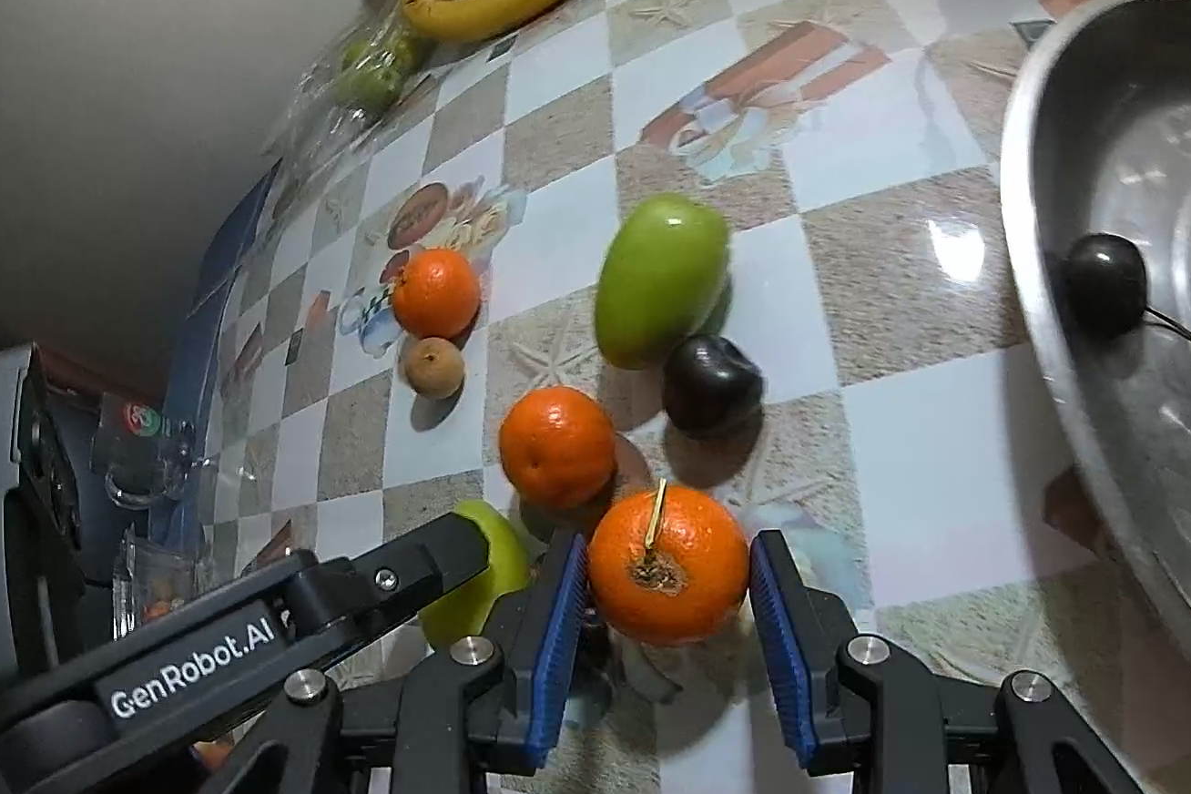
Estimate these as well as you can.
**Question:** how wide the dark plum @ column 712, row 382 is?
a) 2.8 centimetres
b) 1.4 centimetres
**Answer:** a) 2.8 centimetres

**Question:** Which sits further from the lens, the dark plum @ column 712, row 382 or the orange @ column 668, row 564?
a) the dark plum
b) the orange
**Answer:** a) the dark plum

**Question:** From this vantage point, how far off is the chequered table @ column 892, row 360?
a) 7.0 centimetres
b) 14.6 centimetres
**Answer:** b) 14.6 centimetres

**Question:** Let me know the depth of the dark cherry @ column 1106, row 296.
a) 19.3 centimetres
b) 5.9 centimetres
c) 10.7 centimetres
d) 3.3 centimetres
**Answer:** c) 10.7 centimetres

